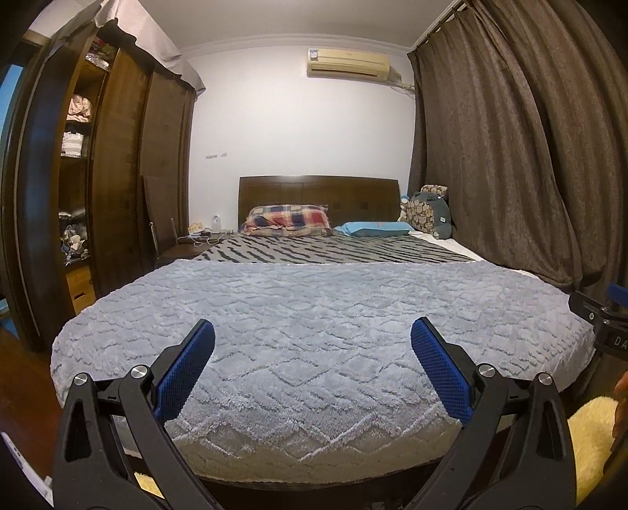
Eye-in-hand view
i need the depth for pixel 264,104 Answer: 1.93 m
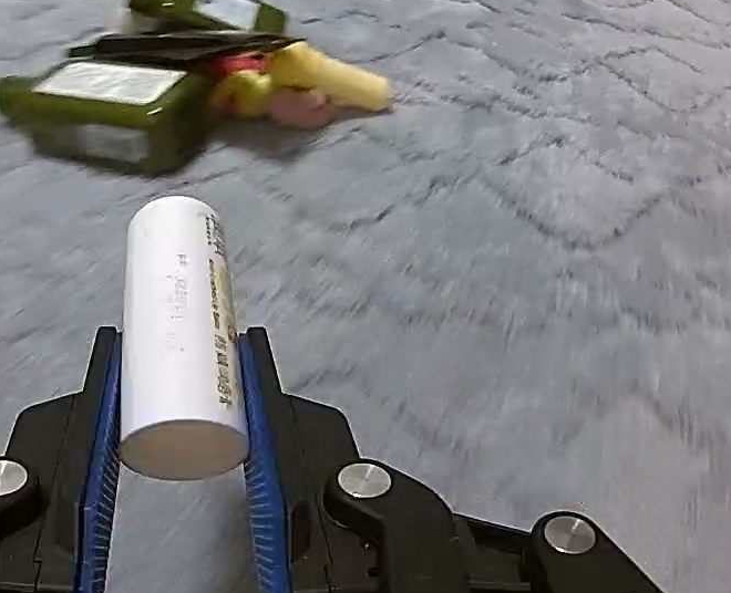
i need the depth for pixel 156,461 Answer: 0.10 m
